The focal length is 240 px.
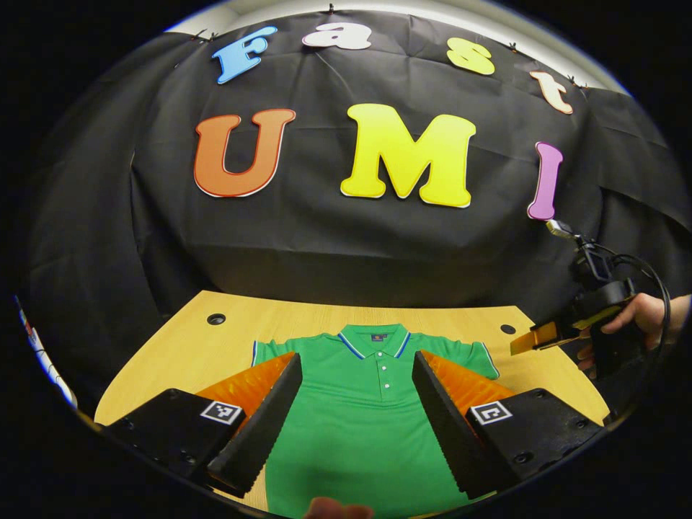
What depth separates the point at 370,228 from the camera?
1.871 ft

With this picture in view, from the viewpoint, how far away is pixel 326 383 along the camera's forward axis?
35.9 cm

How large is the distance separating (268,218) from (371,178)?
0.287 m

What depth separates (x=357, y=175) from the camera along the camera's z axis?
532 millimetres

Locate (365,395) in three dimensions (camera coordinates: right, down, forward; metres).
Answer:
(0.030, 0.265, 0.332)

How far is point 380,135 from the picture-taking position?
49.0 centimetres

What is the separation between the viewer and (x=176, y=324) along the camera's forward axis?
46.1 cm

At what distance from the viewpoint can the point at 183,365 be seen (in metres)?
0.336

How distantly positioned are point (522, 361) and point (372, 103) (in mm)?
818

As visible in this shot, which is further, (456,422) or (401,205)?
(401,205)

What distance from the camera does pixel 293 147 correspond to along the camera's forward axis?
20.36 inches

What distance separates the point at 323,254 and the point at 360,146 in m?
0.328

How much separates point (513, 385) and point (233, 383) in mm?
499

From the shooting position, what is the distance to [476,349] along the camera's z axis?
434 mm

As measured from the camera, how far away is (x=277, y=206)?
0.563 meters

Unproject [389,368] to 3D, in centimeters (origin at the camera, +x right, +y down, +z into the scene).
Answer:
(8.2, 24.4, 40.0)

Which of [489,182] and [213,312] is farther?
[213,312]

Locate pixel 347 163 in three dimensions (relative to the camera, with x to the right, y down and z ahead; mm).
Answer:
(-1, -271, 527)

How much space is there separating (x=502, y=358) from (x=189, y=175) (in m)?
0.985

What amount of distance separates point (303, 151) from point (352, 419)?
65.0cm

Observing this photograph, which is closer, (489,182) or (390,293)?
(489,182)
